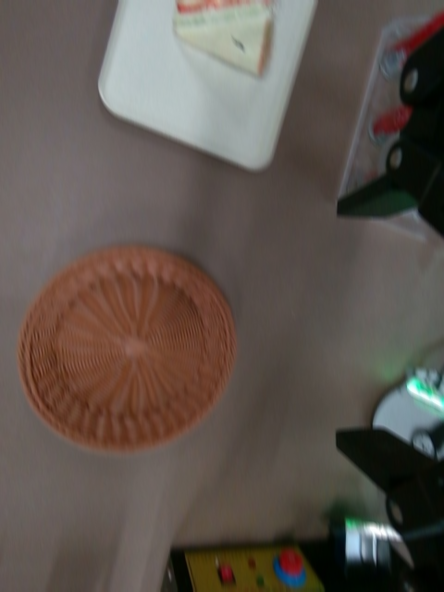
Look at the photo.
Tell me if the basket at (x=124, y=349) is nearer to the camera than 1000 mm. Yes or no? yes
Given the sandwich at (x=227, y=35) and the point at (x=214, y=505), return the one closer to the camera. sandwich at (x=227, y=35)
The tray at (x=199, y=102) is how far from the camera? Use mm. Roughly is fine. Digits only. 524
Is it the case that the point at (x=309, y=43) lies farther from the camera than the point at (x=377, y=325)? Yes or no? no
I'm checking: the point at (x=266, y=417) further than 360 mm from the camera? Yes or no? yes
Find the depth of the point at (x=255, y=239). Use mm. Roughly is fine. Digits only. 587
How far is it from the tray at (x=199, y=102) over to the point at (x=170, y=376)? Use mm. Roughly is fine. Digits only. 416
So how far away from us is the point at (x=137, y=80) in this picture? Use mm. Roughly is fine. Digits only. 493
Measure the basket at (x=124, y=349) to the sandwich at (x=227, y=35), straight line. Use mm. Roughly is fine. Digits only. 480
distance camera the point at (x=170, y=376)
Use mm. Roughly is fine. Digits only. 562
